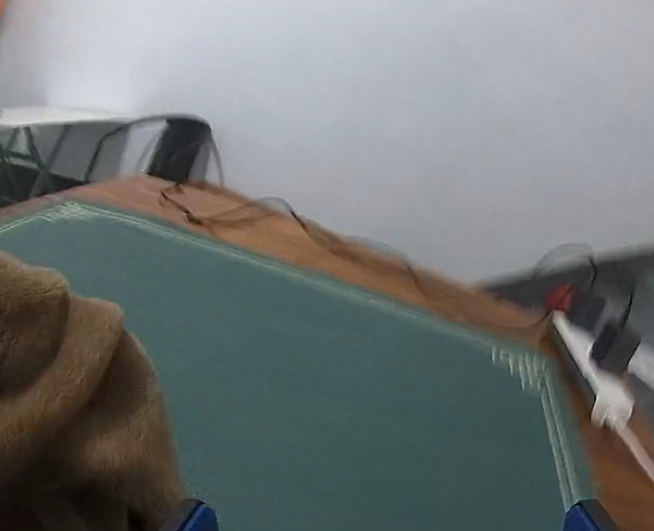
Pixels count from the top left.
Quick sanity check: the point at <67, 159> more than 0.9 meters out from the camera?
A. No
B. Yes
B
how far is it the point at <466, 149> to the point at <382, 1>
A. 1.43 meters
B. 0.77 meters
B
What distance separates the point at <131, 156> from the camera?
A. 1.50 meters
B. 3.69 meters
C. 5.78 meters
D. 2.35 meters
D
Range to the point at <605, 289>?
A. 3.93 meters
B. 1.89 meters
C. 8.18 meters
B
